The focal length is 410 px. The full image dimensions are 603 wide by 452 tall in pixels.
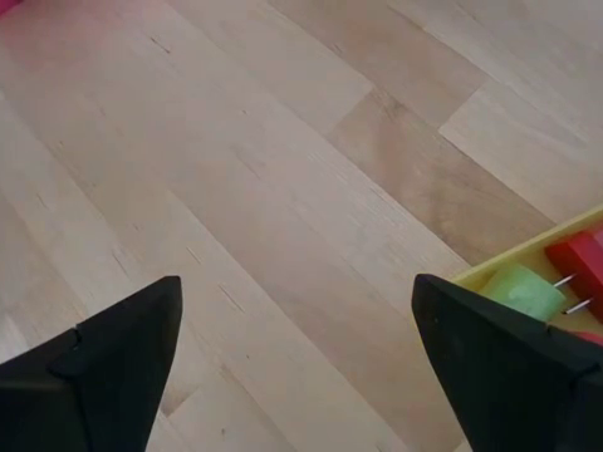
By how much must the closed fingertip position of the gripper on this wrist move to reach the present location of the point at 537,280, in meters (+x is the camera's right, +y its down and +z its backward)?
(0.107, 0.006, -0.088)

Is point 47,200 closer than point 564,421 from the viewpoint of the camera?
No

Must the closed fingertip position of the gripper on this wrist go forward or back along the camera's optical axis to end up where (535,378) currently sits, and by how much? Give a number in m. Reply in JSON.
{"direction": "back", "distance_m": 0.041}

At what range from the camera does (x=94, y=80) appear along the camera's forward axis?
0.959 feet

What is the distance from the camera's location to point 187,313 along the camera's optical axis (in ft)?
0.808

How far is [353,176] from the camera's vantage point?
25.1 cm

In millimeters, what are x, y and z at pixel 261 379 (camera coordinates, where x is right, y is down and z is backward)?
(-23, 88, -233)

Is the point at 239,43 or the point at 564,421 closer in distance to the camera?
the point at 564,421

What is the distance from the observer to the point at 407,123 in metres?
0.254

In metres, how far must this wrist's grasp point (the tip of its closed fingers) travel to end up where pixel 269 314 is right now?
0.136

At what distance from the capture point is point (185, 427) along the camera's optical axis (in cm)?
23.2

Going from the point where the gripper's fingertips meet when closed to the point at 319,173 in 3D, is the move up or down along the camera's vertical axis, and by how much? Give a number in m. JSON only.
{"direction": "up", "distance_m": 0.051}

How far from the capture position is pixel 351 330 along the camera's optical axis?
0.233m

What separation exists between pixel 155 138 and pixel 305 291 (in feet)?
0.484

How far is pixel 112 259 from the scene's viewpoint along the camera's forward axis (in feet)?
0.854

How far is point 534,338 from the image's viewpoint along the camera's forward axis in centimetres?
7.3

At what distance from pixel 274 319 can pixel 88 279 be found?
0.128 metres

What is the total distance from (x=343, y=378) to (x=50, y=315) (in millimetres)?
194

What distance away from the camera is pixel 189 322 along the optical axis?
245 millimetres

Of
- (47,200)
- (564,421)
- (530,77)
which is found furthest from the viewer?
(47,200)

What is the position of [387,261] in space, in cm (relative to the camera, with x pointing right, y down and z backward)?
(4.8, 2.0, -23.8)

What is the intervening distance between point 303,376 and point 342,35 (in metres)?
0.216

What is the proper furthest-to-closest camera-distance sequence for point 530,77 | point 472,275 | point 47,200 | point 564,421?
point 47,200 → point 530,77 → point 472,275 → point 564,421

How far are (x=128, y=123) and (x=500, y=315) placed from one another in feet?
0.889

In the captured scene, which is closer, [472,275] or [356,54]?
[472,275]

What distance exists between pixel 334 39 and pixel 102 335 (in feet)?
0.838

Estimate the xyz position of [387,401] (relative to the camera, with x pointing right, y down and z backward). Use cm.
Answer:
(4.6, 9.4, -22.2)
